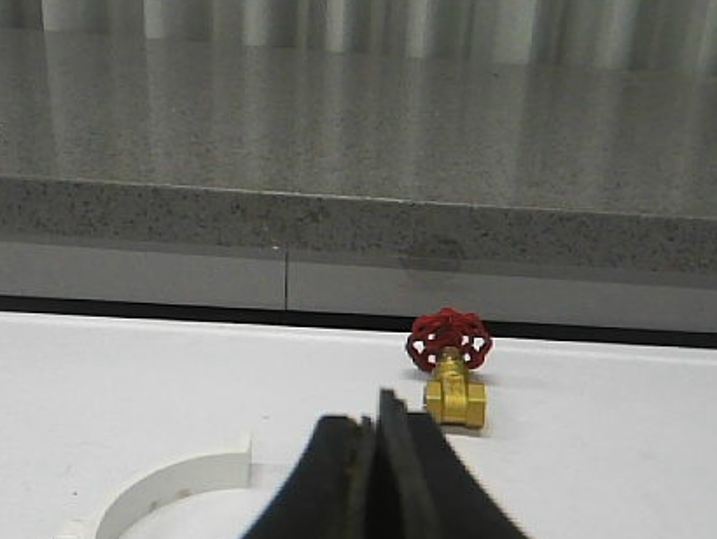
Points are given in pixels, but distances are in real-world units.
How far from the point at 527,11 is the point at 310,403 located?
2.414 feet

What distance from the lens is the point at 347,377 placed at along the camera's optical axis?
1.752 ft

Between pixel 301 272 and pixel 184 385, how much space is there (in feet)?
0.388

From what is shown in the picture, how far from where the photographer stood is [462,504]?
0.094m

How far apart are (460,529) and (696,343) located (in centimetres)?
56.4

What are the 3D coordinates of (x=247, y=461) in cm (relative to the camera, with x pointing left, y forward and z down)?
(5.6, 43.5, 9.7)

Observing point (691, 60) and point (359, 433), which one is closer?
point (359, 433)

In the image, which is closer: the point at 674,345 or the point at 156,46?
the point at 674,345

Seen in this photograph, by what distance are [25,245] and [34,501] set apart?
22.2cm

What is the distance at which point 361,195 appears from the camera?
56.5 centimetres

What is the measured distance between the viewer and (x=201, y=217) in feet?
1.855

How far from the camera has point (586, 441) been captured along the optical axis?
48.1cm

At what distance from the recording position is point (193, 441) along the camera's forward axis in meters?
0.463

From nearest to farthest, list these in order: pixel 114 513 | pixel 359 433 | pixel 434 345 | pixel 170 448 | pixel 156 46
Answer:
pixel 359 433 → pixel 114 513 → pixel 170 448 → pixel 434 345 → pixel 156 46

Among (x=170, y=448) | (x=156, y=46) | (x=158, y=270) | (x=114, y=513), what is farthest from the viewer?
(x=156, y=46)

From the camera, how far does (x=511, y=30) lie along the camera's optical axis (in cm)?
109.5

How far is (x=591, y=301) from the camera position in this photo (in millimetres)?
592

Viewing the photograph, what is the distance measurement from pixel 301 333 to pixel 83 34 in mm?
735

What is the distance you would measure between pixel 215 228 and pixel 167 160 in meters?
0.080

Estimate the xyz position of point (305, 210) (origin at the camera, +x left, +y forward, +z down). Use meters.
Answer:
(0.035, 0.561, -0.038)

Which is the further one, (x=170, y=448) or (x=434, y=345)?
(x=434, y=345)

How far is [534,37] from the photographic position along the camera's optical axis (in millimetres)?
1086

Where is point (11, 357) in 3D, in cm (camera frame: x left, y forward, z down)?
(21.4, 53.6, 5.5)
